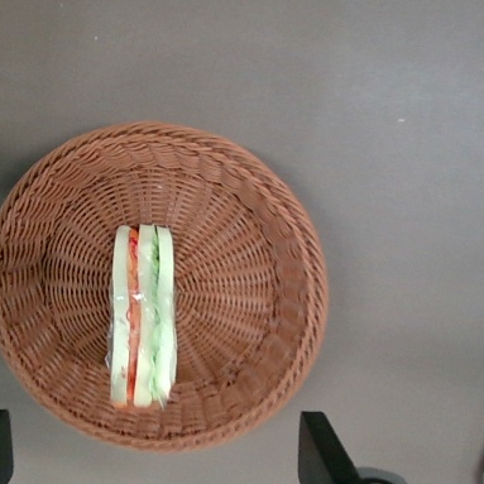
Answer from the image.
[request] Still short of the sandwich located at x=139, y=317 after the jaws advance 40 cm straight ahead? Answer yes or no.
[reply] no
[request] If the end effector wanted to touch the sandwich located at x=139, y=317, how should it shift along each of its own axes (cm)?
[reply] The gripper should go 3.1 cm left, 3.0 cm down and 22.2 cm forward.
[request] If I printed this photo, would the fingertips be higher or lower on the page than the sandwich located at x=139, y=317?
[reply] The fingertips are lower in the photo.
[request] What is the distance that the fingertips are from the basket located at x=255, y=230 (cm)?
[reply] Approximately 29.4 cm.
